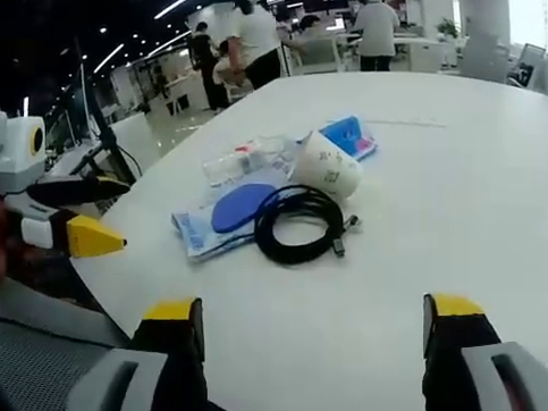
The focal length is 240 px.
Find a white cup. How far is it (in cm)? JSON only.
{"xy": [326, 168], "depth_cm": 28.8}
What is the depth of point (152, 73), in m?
4.00
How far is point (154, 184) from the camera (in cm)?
48.2
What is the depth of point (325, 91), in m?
0.78
